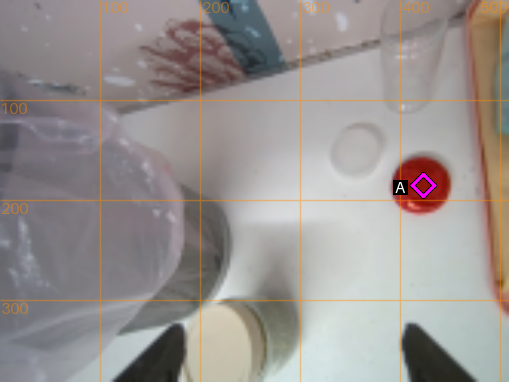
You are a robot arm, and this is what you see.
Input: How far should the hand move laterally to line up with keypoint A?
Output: It comes to 15.4 centimeters to the right.
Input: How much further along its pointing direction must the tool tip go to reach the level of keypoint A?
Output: Approx. 21.2 centimeters.
